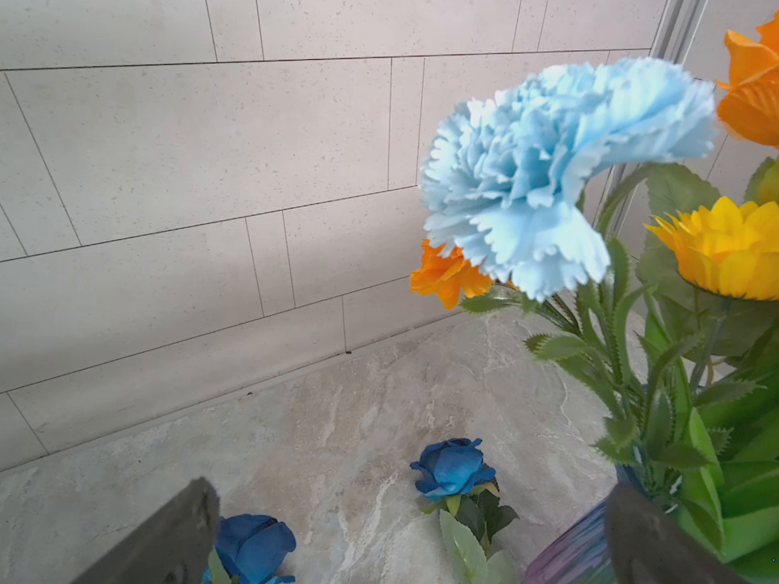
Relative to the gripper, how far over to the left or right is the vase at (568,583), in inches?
Right 3.8 in.
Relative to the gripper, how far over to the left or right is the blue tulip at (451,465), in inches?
Right 1.3 in.
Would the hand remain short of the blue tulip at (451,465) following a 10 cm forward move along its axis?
Yes.
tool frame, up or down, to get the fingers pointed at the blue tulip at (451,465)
Down.
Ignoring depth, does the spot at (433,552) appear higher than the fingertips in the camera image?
No.
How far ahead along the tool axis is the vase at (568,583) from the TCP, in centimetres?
Approx. 7.8 cm.
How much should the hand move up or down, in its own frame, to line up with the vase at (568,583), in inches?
Down 7.7 in.
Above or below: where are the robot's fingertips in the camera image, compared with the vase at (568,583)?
Above.
